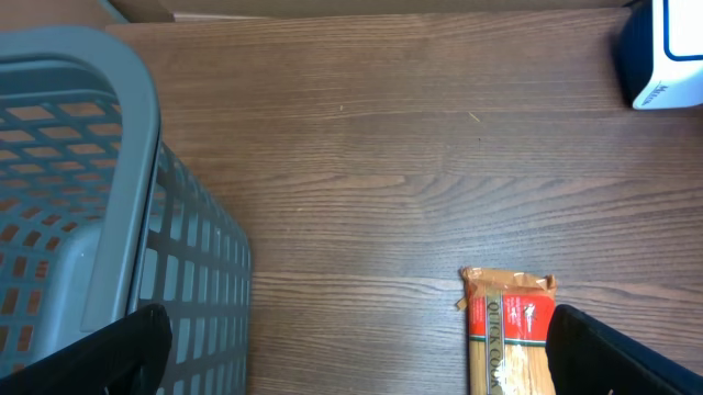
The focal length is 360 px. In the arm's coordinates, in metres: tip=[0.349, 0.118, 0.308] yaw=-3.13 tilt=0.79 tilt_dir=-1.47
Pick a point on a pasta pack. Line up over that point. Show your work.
Pasta pack: pixel (509, 295)
Where the gripper would land: (375, 323)
Error right in the picture: about 0.135 m
Error up in the picture: about 0.027 m
Picture right, in the arm's axes = (cos(yaw), sin(yaw)) = (cos(-3.13), sin(-3.13)) = (-1.000, -0.012)
Picture up, in the arm's axes = (-sin(yaw), cos(yaw)) = (0.012, -1.000)
Move = error right * picture right + error up * picture up = 0.135 * (-1.000, -0.012) + 0.027 * (0.012, -1.000) = (-0.135, -0.029) m
New position = tip + move = (0.349, 0.118) + (-0.135, -0.029) = (0.214, 0.089) m
Distance to move = sqrt((-0.135)^2 + (-0.029)^2) = 0.138 m
Lined up before moving (within 0.02 m)? 0.138 >= 0.02, so no
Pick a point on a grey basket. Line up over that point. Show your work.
Grey basket: pixel (123, 240)
Where the gripper would land: (375, 323)
Error right in the picture: about -0.100 m
Error up in the picture: about 0.031 m
Picture right, in the arm's axes = (cos(yaw), sin(yaw)) = (cos(-3.13), sin(-3.13)) = (-1.000, -0.012)
Picture up, in the arm's axes = (-sin(yaw), cos(yaw)) = (0.012, -1.000)
Move = error right * picture right + error up * picture up = -0.100 * (-1.000, -0.012) + 0.031 * (0.012, -1.000) = (0.100, -0.030) m
New position = tip + move = (0.349, 0.118) + (0.100, -0.030) = (0.449, 0.088) m
Distance to move = sqrt(0.100^2 + (-0.030)^2) = 0.104 m
Lined up before moving (within 0.02 m)? 0.104 >= 0.02, so no
